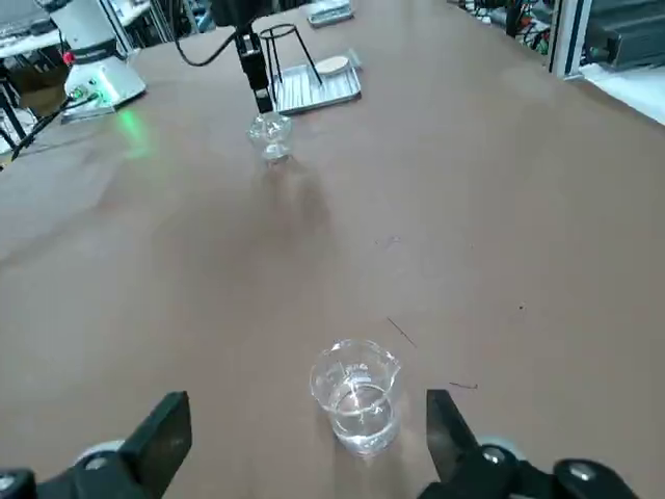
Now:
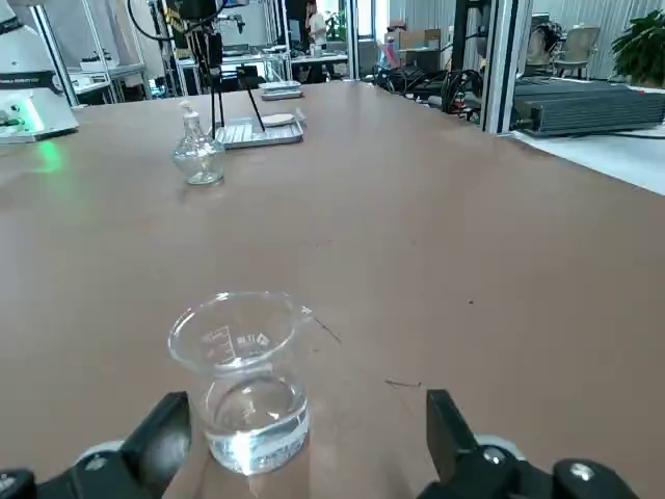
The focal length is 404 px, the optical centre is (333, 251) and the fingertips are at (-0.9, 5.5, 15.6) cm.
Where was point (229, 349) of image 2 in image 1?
[341, 373]
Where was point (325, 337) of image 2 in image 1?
[404, 342]
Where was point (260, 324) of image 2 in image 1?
[361, 358]
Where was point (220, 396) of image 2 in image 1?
[339, 397]
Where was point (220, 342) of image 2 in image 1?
[336, 371]
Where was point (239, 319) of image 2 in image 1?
[347, 355]
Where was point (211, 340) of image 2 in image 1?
[330, 372]
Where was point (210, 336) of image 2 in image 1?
[330, 370]
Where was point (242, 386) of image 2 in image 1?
[352, 392]
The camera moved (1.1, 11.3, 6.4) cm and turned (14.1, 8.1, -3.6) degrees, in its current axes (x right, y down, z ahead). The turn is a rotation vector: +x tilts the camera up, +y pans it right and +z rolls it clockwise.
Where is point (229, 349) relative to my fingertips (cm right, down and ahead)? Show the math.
Match in image 1: (341, 373)
Lens distortion: small
Without the rotation = (341, 373) rotated by (-14.1, -8.1, 3.6) degrees = (269, 493)
Parallax in y = 493 − 349 = 144 px
Pixels from centre = 493 − 251 = 242 px
Depth = (focal length × move down − pixels from centre × move ahead) / parallax = (404 × 11.3 − 242 × 6.4) / 144 = (4565.2 − 1548.8) / 144 = 3016.4 / 144 = 20.9 cm
Right of the camera = (x − centre x) × depth / focal length = (229 − 333) × 20.9 / 404 = -5.4 cm
Down from the camera = (y − centre y) × depth / focal length = (349 − 251) × 20.9 / 404 = 5.1 cm
From the fingertips = (right, down, depth) − fingertips = (-5.4, 5.1, 20.9) − (-0.9, 5.5, 15.6) = (-4.5, -0.4, 5.3) cm
Between the fingers? no
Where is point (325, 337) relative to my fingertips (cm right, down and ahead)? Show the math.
Match in image 1: (404, 342)
Lens distortion: small
Without the rotation = (404, 342) rotated by (-14.1, -8.1, 3.6) degrees = (340, 456)
Parallax in y = 456 − 337 = 119 px
Pixels from centre = 456 − 251 = 205 px
Depth = (focal length × move down − pixels from centre × move ahead) / parallax = (404 × 11.3 − 205 × 6.4) / 119 = (4565.2 − 1312) / 119 = 3253.2 / 119 = 27.3 cm
Right of the camera = (x − centre x) × depth / focal length = (325 − 333) × 27.3 / 404 = -0.5 cm
Down from the camera = (y − centre y) × depth / focal length = (337 − 251) × 27.3 / 404 = 5.8 cm
From the fingertips = (right, down, depth) − fingertips = (-0.5, 5.8, 27.3) − (-0.9, 5.5, 15.6) = (0.4, 0.3, 11.7) cm
Between the fingers? no
